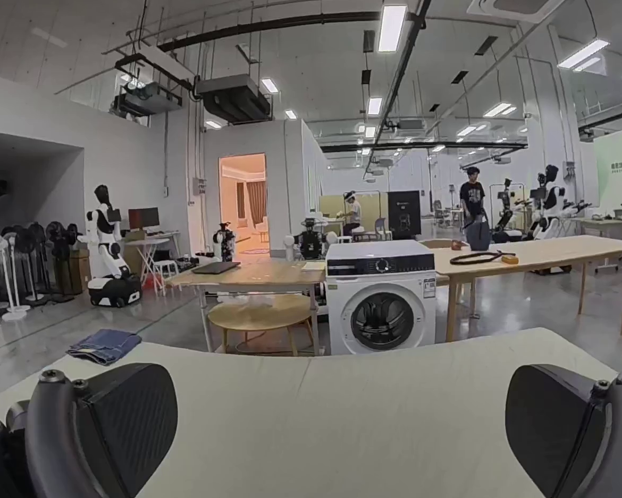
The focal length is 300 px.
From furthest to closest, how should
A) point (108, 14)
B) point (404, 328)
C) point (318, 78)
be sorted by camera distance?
1. point (318, 78)
2. point (108, 14)
3. point (404, 328)

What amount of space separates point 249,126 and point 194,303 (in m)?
4.39

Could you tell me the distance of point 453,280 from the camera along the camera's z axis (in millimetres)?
1506

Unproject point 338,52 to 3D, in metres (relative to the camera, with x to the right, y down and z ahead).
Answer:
(0.638, -5.185, 6.859)

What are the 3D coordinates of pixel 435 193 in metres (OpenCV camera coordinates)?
(3.522, -1.535, 7.999)

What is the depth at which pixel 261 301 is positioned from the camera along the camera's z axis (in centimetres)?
223.6

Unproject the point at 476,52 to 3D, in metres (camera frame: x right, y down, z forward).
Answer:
(4.461, -5.329, 6.244)

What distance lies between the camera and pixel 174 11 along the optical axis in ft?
14.74

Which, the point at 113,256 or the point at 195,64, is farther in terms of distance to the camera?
the point at 195,64

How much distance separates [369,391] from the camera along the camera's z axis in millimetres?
841

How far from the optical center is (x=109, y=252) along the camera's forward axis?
3.44 meters

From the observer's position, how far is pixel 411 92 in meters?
8.42

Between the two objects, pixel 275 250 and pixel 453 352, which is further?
pixel 275 250

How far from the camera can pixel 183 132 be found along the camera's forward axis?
5.84 meters

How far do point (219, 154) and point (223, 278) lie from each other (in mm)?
5544

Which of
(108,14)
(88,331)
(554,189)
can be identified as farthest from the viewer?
(108,14)

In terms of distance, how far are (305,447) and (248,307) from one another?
1.58 metres

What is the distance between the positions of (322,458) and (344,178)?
324.45 inches

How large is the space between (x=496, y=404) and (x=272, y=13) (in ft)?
22.36

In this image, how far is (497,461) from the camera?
46.6 centimetres

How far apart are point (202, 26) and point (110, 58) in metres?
2.88

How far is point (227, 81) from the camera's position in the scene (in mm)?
4826

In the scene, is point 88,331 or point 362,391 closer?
point 362,391
